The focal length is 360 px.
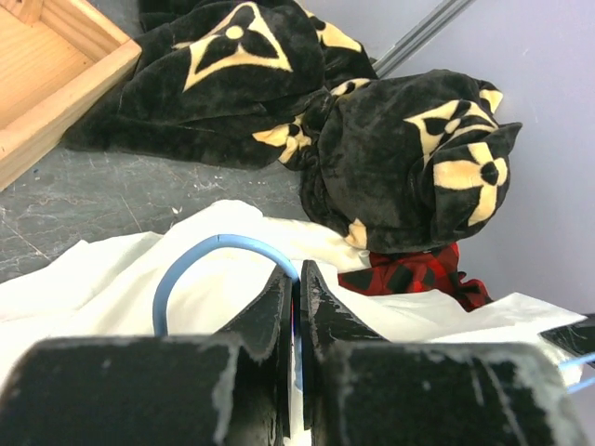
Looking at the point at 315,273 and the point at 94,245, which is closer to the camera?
the point at 315,273

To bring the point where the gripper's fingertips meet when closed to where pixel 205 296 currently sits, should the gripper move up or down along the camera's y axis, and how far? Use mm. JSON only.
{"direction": "down", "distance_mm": 42}

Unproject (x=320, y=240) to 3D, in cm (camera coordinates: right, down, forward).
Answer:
(2.3, 2.4, 48.7)

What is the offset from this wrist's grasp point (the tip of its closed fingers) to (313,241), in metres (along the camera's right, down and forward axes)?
(0.016, 0.005, 0.331)

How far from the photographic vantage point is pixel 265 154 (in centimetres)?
46.6

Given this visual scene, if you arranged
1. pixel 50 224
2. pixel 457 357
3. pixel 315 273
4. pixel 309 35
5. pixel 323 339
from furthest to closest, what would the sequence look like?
pixel 309 35 → pixel 50 224 → pixel 315 273 → pixel 323 339 → pixel 457 357

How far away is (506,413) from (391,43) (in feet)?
2.892

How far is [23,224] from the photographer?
297mm

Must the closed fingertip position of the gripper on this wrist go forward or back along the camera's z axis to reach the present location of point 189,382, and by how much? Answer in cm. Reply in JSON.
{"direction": "back", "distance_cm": 11.6}

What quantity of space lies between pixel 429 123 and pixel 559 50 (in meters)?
0.306

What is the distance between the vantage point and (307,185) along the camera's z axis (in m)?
0.504

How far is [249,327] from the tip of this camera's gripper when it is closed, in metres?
0.067

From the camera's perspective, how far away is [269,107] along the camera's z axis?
463mm

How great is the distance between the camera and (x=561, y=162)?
601mm

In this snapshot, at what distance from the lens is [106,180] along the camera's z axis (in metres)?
0.353

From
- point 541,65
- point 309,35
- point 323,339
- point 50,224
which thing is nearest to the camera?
point 323,339

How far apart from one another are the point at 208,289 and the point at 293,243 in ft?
0.563

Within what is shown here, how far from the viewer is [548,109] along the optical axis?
612mm

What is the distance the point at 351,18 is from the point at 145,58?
1.476ft

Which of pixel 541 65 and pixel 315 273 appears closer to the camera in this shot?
pixel 315 273

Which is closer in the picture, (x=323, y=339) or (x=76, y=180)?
(x=323, y=339)

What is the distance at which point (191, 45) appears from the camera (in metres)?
0.380

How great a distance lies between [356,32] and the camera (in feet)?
2.363

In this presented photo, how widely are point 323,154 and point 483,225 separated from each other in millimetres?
234

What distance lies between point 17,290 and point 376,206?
14.80 inches

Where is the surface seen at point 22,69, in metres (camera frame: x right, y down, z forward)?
(-0.265, -0.145, 0.339)

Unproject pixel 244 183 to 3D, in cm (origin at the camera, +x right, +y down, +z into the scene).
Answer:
(-7.4, -4.9, 45.9)
